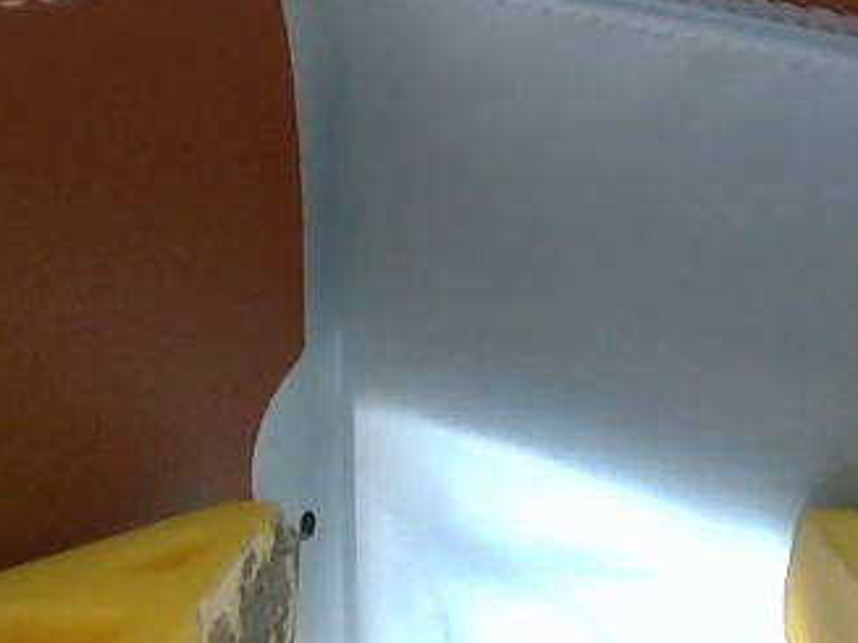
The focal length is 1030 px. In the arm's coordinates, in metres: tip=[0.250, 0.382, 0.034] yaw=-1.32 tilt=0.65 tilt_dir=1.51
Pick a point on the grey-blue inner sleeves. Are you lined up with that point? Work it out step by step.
Grey-blue inner sleeves: pixel (638, 316)
Where the gripper would land if it went straight down: (626, 482)
Offset right in the image ≈ 0.001 m
Offset up in the image ≈ 0.018 m
Image right, in the arm's axes = (cos(yaw), sin(yaw)) = (cos(-1.32), sin(-1.32)) = (0.248, -0.969)
Image up, in the arm's axes = (-sin(yaw), cos(yaw)) = (0.969, 0.248)
Move = offset right × image right + offset up × image up = 0.001 × (0.248, -0.969) + 0.018 × (0.969, 0.248) = (0.018, 0.003) m
Goal = tip + move = (0.250, 0.382) + (0.018, 0.003) = (0.268, 0.385) m
Distance to move = √(0.018² + 0.003²) = 0.018 m
Lined up (within 0.02 m)? 0.018 < 0.02, so yes
